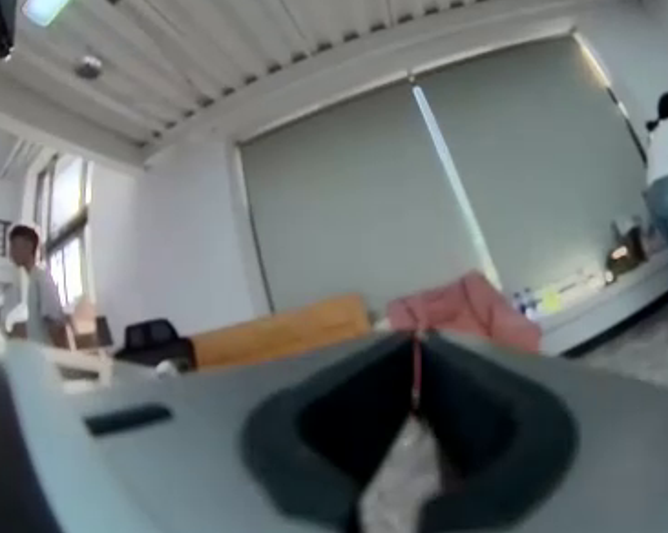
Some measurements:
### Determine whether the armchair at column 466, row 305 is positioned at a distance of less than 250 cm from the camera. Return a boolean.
true

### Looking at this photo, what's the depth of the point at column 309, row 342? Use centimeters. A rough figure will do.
around 190 cm

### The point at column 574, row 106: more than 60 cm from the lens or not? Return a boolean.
true

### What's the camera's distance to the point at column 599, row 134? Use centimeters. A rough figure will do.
around 130 cm

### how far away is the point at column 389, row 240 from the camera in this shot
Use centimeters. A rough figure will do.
around 192 cm

